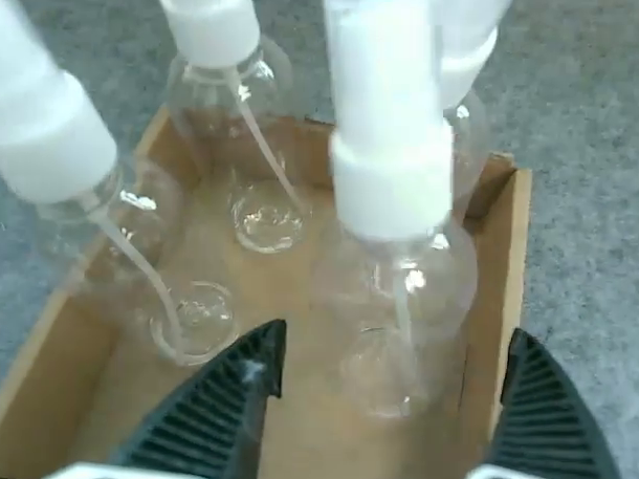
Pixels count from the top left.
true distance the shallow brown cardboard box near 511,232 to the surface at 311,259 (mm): 84
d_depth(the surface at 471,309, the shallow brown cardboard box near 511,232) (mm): 28
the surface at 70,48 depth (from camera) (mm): 285
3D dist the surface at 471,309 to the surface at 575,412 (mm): 110
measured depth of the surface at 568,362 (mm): 182
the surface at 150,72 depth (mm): 271
